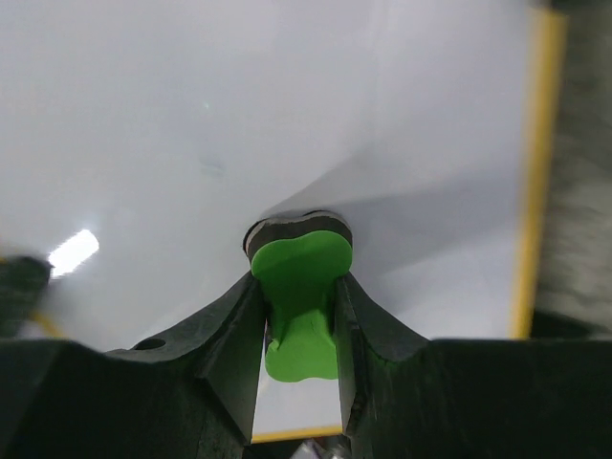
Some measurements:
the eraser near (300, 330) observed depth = 8.6 cm
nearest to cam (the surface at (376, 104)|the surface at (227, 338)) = the surface at (227, 338)
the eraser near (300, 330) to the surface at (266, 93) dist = 6.7 cm
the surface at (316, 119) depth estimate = 11.2 cm
